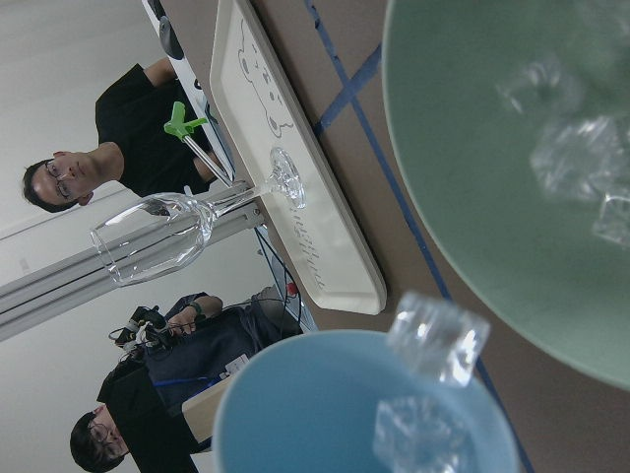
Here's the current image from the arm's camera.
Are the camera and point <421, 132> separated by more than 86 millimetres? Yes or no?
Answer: Yes.
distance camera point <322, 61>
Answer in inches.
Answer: That's 12.3 inches.
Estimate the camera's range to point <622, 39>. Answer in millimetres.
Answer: Looks like 134 millimetres.
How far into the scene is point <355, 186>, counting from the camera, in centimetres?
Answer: The camera is 35.5 centimetres from point <355, 186>.
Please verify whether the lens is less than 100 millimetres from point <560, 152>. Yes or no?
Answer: No.
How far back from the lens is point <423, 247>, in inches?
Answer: 12.0 inches or so.
